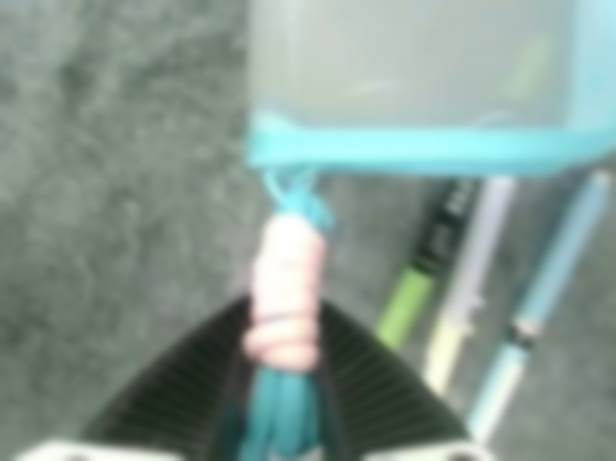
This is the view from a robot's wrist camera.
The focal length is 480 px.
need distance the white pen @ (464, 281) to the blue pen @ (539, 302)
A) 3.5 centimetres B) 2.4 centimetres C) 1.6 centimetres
A
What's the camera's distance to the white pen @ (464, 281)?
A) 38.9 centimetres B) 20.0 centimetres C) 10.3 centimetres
B
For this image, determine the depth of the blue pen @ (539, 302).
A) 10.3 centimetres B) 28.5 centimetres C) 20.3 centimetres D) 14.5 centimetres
C
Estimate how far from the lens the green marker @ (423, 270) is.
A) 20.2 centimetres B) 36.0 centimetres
A
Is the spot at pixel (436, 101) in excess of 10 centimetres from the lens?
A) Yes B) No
A
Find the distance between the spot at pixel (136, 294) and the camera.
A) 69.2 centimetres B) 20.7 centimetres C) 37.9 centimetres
B
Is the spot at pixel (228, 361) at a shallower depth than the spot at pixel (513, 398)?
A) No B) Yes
B
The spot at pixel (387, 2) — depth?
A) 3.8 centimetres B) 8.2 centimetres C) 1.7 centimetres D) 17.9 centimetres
D
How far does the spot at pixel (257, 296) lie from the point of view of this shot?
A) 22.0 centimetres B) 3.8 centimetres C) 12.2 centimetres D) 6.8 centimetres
C
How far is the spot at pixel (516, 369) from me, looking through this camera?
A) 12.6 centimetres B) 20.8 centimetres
B
